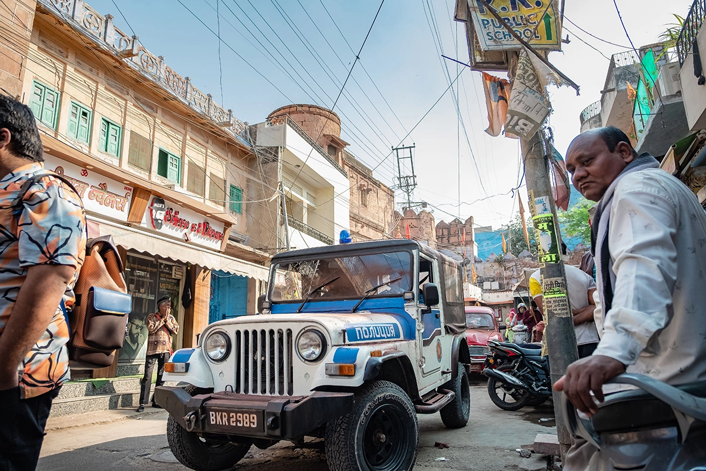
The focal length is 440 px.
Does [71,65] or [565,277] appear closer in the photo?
[565,277]

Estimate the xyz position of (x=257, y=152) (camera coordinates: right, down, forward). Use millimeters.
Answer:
(-3200, -2767, 14680)

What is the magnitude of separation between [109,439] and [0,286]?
4823mm

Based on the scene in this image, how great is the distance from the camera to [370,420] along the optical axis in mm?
3422

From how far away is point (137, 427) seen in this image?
609 centimetres

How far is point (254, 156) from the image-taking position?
14.9 metres

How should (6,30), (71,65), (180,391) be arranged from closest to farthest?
(180,391), (6,30), (71,65)

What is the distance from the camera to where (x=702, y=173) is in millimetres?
6895

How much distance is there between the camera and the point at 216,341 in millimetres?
3734

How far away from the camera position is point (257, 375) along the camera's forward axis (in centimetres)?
349

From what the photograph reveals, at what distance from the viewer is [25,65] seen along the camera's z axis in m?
7.38

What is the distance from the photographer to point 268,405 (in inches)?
116

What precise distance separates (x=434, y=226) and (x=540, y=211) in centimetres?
3246

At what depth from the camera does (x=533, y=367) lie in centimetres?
677

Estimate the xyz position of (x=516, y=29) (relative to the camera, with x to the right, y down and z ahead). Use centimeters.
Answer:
(168, -211, 451)

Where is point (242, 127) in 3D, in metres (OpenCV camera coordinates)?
(-3.68, -3.60, 14.62)

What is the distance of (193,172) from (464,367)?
918 centimetres

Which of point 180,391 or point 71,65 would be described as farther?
point 71,65

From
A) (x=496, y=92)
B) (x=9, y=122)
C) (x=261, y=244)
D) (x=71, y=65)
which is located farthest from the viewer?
(x=261, y=244)

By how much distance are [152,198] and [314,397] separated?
25.3 feet

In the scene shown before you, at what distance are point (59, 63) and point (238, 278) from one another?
7422 mm

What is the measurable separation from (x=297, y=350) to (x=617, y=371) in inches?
102

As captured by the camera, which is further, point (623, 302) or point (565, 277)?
point (565, 277)
